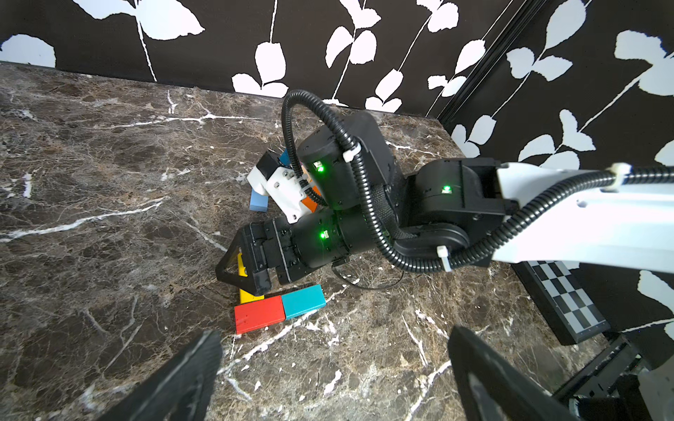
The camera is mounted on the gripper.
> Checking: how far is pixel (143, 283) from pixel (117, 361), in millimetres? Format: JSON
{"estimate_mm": 77}
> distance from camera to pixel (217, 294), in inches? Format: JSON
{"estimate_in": 12.2}
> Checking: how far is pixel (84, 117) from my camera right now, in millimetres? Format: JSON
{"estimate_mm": 386}
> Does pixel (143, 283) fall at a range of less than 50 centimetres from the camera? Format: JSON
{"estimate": true}
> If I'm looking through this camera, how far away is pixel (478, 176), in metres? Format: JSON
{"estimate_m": 0.197}
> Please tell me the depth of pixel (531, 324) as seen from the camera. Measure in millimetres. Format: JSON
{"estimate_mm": 469}
